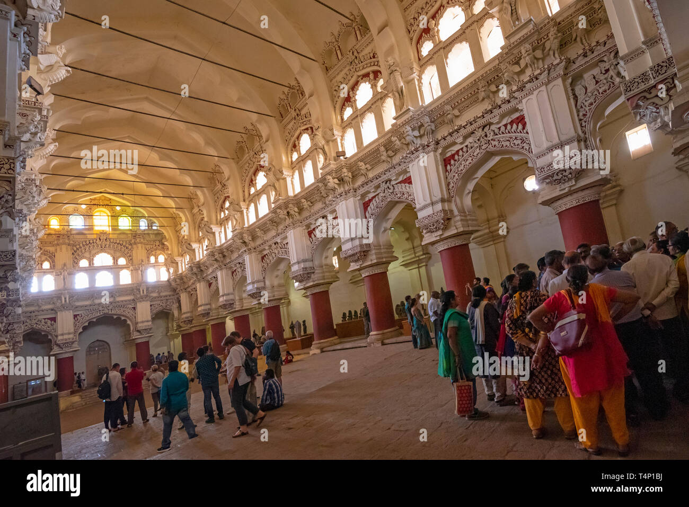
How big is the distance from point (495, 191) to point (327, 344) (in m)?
7.73

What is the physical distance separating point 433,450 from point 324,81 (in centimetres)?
1229

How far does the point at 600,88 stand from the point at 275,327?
13.9m

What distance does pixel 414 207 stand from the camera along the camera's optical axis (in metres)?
10.5

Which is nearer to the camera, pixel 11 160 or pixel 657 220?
pixel 11 160

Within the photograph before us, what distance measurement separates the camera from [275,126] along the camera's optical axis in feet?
50.7

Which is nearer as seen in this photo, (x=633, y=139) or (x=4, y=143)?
(x=4, y=143)

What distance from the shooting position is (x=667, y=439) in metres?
2.80

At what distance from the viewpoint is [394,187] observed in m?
11.0

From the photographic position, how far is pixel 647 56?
5242 mm

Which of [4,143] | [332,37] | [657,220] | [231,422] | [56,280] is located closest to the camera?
[4,143]

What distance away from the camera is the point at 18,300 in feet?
37.2

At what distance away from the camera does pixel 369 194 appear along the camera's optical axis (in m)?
11.9

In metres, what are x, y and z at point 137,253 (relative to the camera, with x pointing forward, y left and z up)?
(25.58, 13.61, 0.00)

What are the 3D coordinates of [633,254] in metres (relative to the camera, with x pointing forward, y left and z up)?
(3.93, -2.92, -0.01)

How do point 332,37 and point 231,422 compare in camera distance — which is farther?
point 332,37

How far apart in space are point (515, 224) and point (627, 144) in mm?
3589

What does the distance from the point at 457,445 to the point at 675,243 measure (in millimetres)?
2624

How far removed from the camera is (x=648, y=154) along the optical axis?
952cm

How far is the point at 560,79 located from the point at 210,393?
333 inches

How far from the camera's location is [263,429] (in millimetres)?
4805

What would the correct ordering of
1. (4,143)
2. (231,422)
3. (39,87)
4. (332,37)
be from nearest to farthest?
(4,143)
(231,422)
(39,87)
(332,37)

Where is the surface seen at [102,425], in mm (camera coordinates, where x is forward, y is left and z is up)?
(8656, 5384, -3833)
